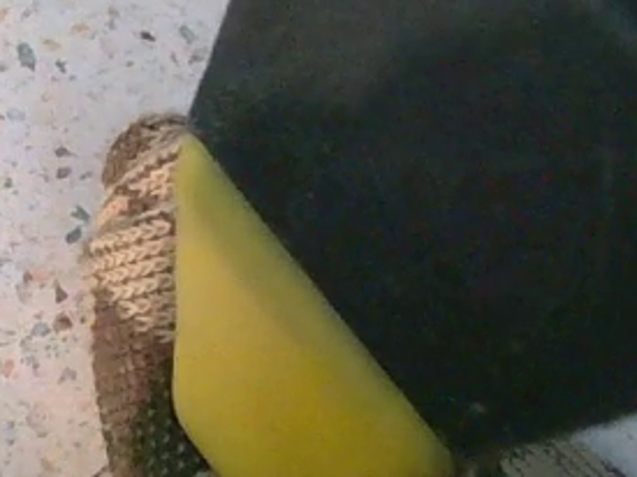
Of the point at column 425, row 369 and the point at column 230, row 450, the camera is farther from the point at column 230, row 450.
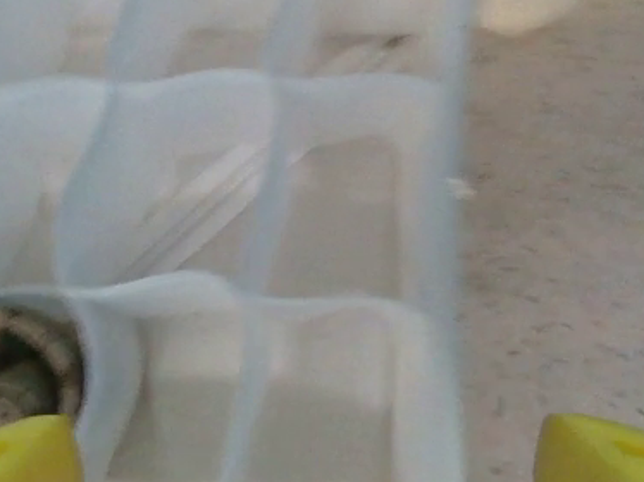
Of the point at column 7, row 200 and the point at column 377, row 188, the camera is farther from the point at column 377, row 188.
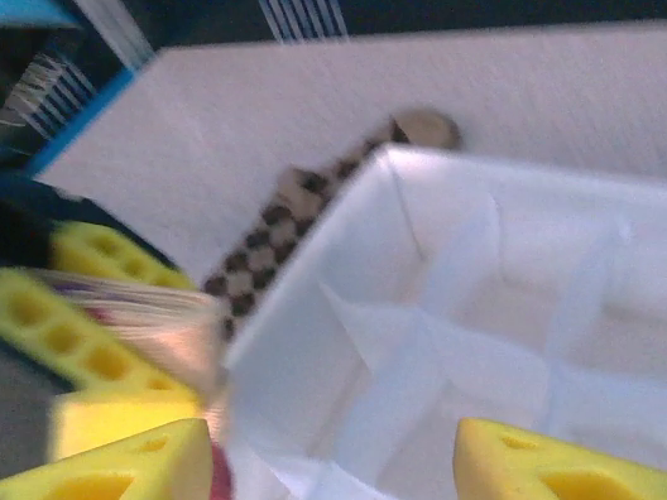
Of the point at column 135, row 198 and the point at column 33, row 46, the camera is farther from the point at column 135, row 198.
